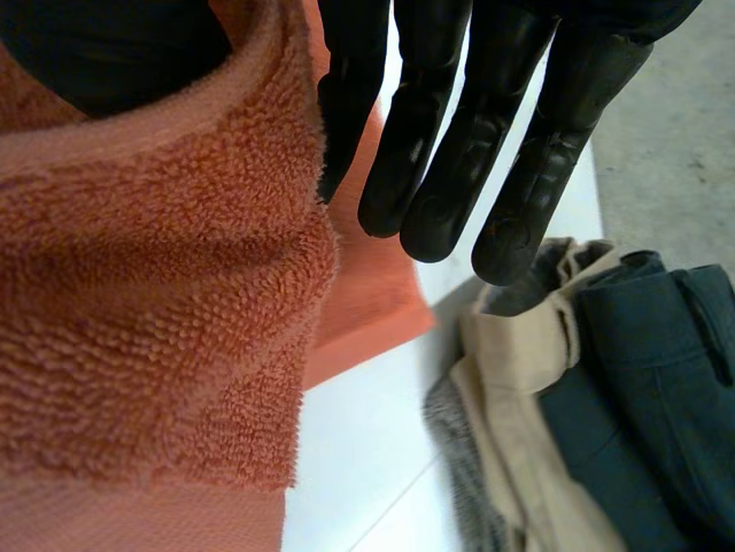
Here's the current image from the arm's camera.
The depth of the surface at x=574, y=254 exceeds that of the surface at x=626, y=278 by 8cm.
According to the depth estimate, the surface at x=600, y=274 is 26cm from the camera.
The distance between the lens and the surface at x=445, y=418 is 26cm.
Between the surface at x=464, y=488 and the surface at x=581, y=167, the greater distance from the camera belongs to the surface at x=581, y=167.
